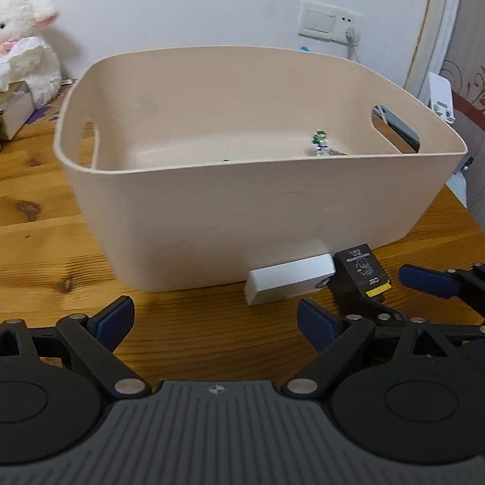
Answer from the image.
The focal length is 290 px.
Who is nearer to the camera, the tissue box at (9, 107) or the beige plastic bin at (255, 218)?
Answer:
The beige plastic bin.
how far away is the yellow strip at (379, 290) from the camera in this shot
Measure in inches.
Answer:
About 7.1 in.
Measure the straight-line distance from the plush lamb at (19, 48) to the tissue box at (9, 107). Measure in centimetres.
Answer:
About 11.3 cm.
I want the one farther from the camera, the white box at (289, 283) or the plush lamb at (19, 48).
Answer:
The plush lamb.
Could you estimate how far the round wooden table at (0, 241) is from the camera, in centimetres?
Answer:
About 22.7 cm.
